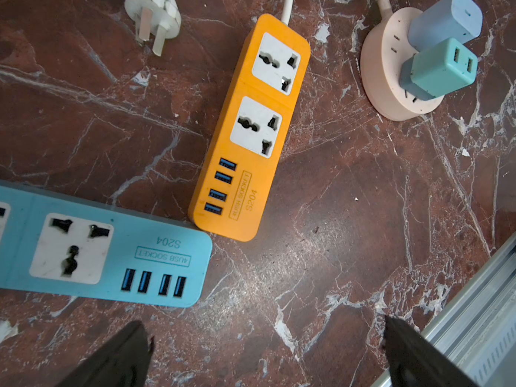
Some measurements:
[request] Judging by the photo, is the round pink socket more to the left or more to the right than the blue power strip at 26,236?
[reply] right
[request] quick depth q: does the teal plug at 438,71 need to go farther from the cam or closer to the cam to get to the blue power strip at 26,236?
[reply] closer
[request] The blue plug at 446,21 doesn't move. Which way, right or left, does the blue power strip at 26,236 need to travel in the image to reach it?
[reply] right
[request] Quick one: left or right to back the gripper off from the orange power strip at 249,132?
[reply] right
